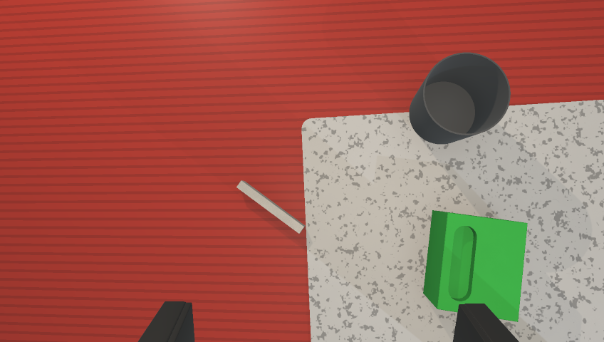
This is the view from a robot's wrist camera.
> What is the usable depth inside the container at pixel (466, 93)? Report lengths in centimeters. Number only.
7
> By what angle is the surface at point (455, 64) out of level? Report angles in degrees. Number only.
88
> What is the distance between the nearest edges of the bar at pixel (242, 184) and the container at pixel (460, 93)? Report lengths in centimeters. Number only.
16
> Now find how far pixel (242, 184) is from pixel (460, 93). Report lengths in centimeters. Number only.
26
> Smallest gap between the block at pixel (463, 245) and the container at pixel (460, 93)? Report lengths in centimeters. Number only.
7
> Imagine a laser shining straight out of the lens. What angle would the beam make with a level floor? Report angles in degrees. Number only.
83
